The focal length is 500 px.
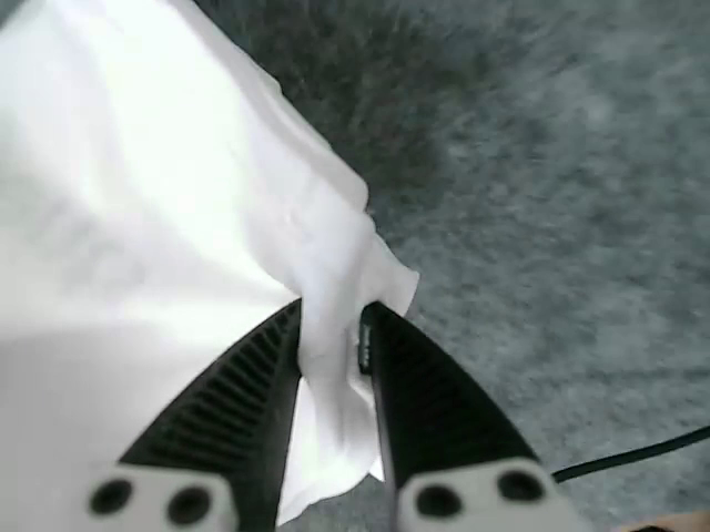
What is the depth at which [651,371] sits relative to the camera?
190mm

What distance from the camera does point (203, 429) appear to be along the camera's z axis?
88 mm

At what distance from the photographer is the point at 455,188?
0.544 feet

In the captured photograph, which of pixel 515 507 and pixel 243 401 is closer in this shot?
pixel 515 507

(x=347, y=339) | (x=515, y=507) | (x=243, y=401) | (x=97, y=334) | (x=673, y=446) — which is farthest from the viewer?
(x=673, y=446)

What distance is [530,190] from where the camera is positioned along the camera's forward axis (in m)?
0.163

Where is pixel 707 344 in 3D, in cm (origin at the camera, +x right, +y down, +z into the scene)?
(12.9, 3.1, 18.1)

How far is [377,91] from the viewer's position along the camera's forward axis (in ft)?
0.509

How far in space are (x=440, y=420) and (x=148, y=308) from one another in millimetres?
124

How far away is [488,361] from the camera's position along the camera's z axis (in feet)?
0.650

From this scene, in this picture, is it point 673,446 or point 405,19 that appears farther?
point 673,446

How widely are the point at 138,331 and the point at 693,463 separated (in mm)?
228

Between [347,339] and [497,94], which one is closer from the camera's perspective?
[347,339]

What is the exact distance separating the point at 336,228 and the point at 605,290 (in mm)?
105

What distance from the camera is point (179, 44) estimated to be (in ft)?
0.453

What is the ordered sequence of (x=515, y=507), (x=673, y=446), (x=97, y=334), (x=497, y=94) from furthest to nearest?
(x=673, y=446), (x=97, y=334), (x=497, y=94), (x=515, y=507)

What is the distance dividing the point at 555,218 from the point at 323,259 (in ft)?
0.275

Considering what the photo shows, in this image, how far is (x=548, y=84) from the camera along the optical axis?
14.7cm

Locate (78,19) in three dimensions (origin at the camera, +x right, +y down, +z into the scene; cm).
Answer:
(-7.9, -7.0, 14.6)

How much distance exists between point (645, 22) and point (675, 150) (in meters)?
0.039

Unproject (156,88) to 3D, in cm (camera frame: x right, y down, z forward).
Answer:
(-5.5, -4.9, 14.5)

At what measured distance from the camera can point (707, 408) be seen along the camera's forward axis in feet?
0.635

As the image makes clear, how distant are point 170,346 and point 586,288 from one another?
0.489 feet
